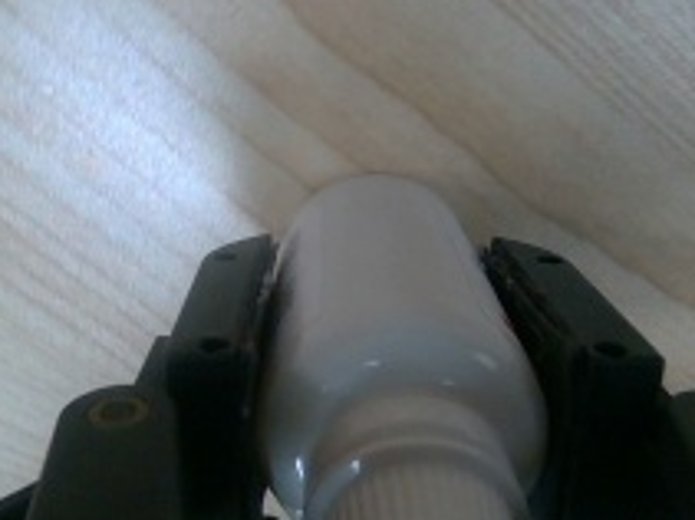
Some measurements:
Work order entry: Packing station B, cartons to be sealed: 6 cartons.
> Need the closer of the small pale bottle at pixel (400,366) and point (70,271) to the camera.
the small pale bottle at pixel (400,366)
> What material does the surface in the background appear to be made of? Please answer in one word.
Wood
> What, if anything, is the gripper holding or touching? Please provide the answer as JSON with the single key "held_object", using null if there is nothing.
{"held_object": "pale bottle with a ridged cap"}
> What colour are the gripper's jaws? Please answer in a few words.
Black or very dark grey.
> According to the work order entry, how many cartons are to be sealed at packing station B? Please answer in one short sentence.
The work order specifies that 6 cartons are to be sealed.
